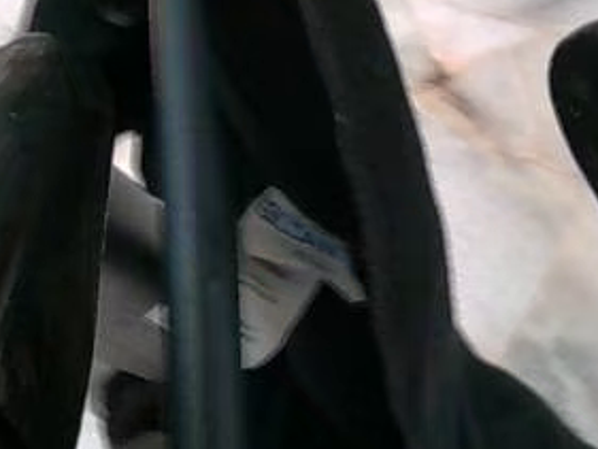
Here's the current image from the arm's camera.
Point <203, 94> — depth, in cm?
10.5 centimetres
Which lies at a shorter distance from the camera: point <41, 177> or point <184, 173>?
point <41, 177>
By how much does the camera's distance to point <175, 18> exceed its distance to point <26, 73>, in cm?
2.1 centimetres
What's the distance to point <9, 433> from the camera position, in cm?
6.5 centimetres
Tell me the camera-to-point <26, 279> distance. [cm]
6.5 centimetres
